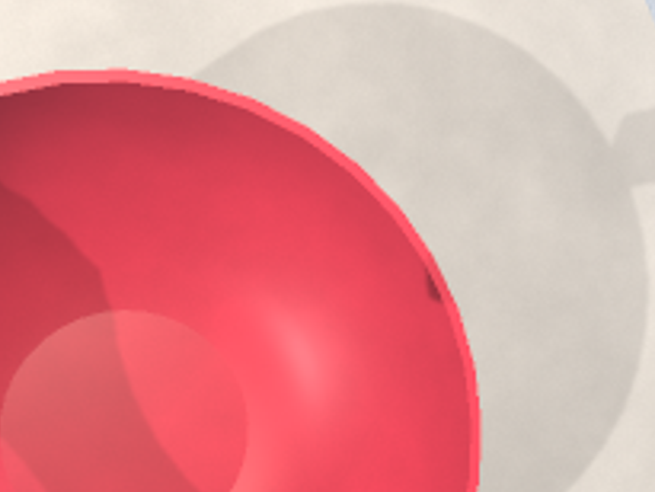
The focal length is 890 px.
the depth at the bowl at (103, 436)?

0.259 metres

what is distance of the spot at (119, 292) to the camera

0.265 metres

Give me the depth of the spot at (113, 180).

0.249 metres

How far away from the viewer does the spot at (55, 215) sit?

0.250 metres

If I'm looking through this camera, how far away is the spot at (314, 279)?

0.262 metres

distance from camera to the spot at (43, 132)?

0.229 metres

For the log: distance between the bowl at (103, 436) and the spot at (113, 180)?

0.074 metres

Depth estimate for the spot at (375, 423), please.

0.258 metres

